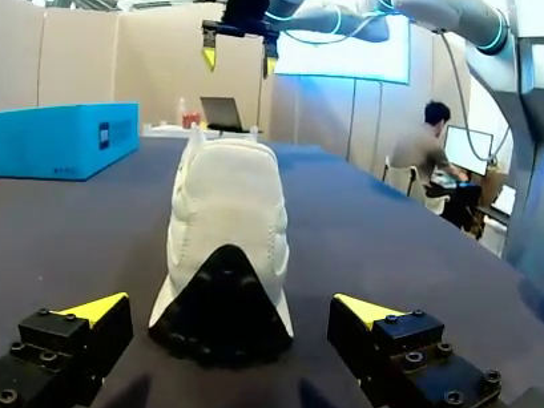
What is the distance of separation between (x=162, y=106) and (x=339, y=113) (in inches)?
62.35

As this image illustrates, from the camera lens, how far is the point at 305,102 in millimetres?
2235

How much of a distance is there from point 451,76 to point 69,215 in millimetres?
2888

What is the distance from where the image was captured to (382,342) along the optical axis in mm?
70

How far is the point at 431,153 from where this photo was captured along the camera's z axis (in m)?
1.79

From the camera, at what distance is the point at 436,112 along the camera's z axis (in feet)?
5.78

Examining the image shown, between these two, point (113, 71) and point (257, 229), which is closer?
point (257, 229)

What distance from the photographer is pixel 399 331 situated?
0.229 feet

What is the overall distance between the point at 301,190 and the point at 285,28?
1.437 feet

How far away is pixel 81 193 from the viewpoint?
1.206 feet

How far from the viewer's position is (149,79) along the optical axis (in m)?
2.27

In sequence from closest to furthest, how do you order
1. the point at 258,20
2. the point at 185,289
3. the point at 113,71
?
the point at 185,289
the point at 258,20
the point at 113,71

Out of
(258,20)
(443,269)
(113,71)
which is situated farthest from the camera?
(113,71)

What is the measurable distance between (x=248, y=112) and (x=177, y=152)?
1.70 metres

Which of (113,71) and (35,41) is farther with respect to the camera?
(113,71)

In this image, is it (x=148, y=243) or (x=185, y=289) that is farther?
(x=148, y=243)

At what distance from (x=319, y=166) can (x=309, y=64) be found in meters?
1.45

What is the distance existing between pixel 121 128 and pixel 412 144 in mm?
1926

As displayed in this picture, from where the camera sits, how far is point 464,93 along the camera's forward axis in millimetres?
2225

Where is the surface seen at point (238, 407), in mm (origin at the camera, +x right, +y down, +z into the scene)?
(-13, 106, 118)

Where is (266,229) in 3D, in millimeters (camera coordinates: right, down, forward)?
(-2, 12, 135)

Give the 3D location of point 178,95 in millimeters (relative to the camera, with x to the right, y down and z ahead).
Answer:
(-820, -987, 2302)

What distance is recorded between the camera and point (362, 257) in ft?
0.96
